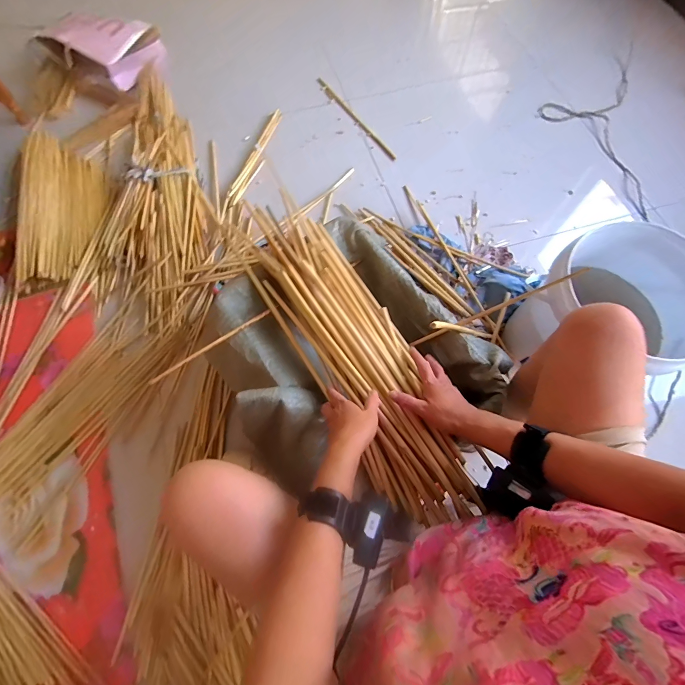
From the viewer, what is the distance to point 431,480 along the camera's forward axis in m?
0.52

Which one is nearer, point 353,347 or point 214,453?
point 353,347

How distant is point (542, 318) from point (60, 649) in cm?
120.7

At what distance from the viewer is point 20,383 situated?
93.8cm

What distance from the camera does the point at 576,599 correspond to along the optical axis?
236 millimetres

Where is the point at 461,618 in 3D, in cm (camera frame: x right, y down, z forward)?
(10.0, 23.2, 28.7)

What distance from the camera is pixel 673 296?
2.320 feet

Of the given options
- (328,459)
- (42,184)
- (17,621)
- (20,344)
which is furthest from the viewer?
(42,184)

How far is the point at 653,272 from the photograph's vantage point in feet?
2.35

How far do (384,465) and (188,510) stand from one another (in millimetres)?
298

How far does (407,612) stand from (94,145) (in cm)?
160.2

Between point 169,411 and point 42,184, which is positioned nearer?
point 169,411

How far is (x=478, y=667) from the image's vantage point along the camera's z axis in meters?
0.22

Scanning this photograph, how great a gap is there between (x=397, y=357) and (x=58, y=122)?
1.53 meters

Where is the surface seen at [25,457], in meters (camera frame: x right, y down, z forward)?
(-0.792, 0.287, 0.854)

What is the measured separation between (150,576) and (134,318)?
65.5 cm

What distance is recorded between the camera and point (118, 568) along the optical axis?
0.78 meters

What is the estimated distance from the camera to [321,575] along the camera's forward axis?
0.33 meters

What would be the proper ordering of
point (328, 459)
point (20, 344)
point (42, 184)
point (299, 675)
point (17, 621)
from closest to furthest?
1. point (299, 675)
2. point (328, 459)
3. point (17, 621)
4. point (20, 344)
5. point (42, 184)

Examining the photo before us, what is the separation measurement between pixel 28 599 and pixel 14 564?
3.26 inches

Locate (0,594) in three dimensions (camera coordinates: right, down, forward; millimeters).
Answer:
(-737, 543, 737)

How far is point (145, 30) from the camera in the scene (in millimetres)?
1252
